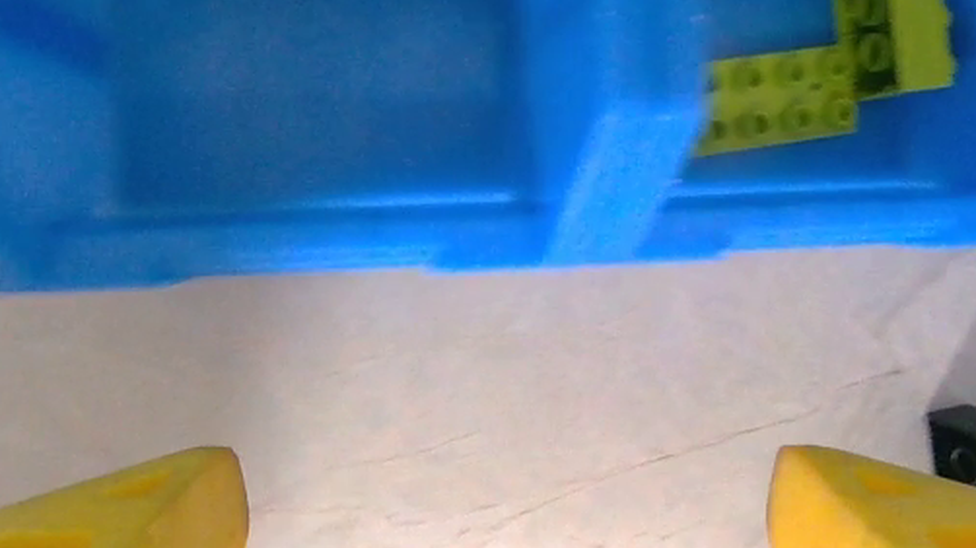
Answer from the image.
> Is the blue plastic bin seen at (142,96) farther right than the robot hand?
no
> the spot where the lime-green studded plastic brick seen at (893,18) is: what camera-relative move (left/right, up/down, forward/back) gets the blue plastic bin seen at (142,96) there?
9.6 in to the right, 1.1 in up, 0.3 in forward
